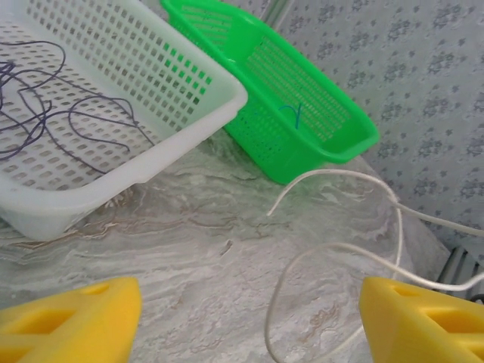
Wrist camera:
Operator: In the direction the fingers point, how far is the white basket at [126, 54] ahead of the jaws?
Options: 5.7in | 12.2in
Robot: 12.2in
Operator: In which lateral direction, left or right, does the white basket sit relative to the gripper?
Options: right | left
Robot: left
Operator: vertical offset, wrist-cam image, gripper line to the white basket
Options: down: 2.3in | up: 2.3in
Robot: up: 2.3in
